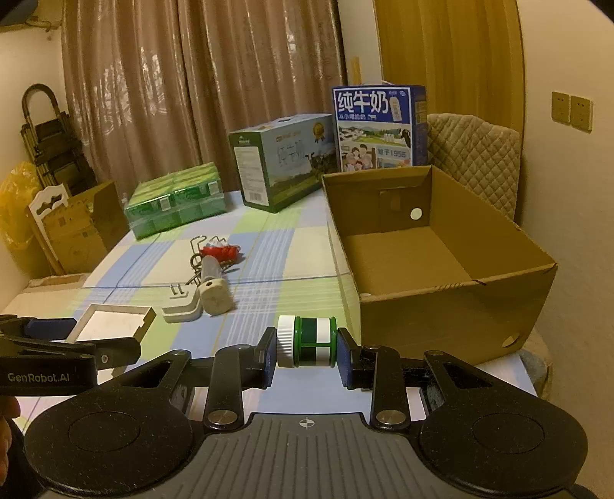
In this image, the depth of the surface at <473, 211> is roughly 14.4 in.
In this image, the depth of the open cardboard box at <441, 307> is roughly 8.6 in.
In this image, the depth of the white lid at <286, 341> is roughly 5.0 in.
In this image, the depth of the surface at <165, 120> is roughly 56.1 in.
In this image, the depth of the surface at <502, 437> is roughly 1.7 in.
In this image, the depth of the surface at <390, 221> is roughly 21.0 in.
